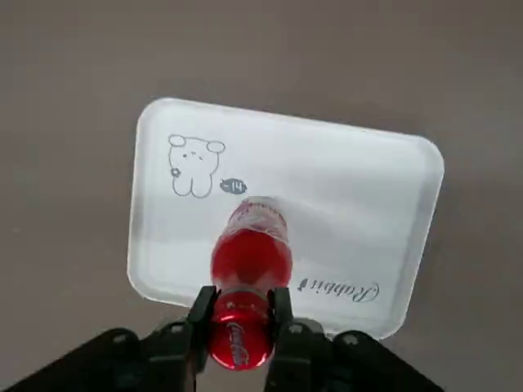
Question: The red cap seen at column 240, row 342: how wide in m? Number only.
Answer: 0.023

